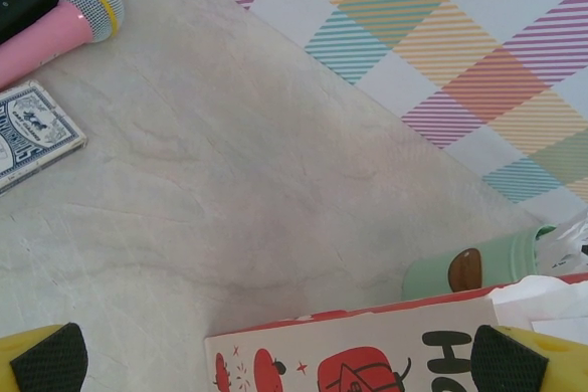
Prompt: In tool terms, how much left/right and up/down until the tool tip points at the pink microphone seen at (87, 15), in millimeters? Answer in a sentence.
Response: Aiming the tool tip at the pink microphone seen at (87, 15) without moving forward requires 167mm left and 66mm up.

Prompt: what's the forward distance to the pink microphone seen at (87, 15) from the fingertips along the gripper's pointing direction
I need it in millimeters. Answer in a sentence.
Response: Moving straight along its axis, the tool tip reaches the level of the pink microphone seen at (87, 15) after 316mm.

